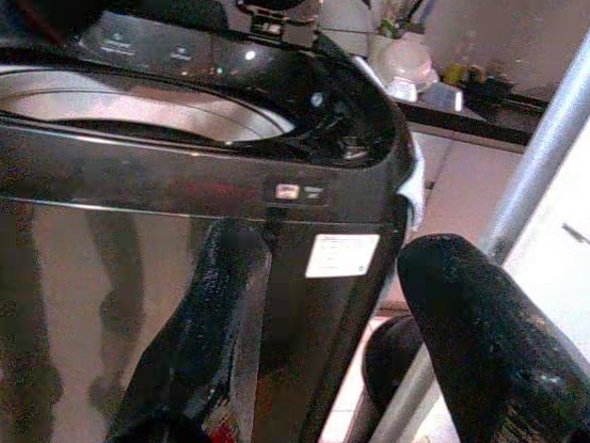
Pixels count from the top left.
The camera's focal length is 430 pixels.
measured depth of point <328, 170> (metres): 0.371
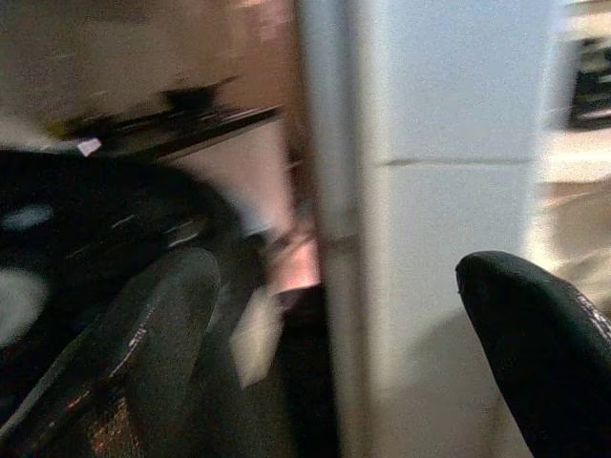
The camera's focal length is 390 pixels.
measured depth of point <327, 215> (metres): 0.369
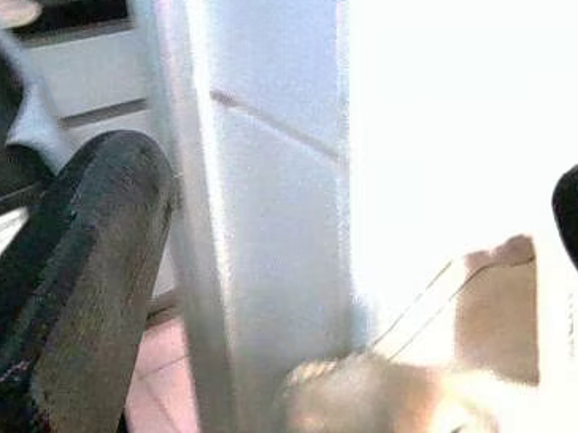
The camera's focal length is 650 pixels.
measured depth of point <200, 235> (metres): 0.403
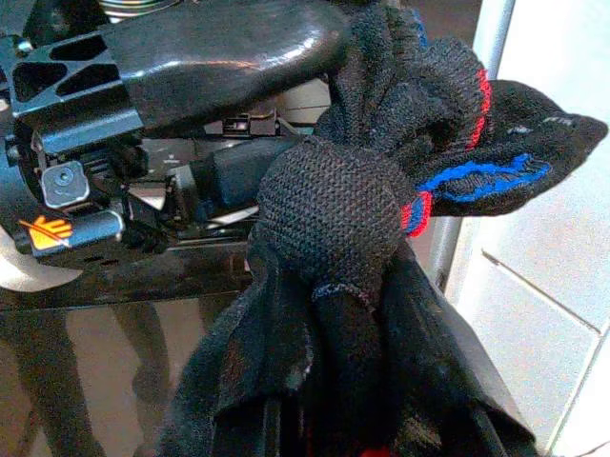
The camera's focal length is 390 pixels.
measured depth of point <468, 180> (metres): 0.089
